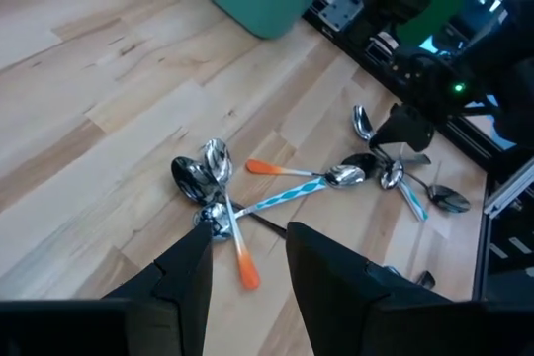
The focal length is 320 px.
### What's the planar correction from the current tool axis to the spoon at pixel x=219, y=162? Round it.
1 in left; 2 in down

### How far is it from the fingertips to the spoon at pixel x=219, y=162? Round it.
10 in

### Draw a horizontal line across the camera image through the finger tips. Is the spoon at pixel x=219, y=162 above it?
yes

